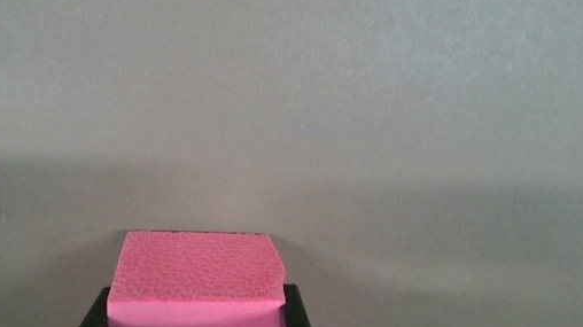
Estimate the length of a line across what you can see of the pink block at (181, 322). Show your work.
Actual size ≈ 5.1 cm
Opposite edges: (109, 322), (280, 322)
Size in pixels = 280 - 109 = 171 px
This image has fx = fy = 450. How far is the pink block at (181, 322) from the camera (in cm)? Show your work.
Depth = focal length · actual size / size in pixels = 450 · 5.1 / 171 = 13.4 cm
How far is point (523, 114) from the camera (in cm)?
19.5
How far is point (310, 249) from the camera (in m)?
0.198
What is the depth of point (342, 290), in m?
0.200
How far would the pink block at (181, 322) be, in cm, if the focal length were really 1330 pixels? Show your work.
Depth = focal length · actual size / size in pixels = 1330 · 5.1 / 171 = 39.7 cm
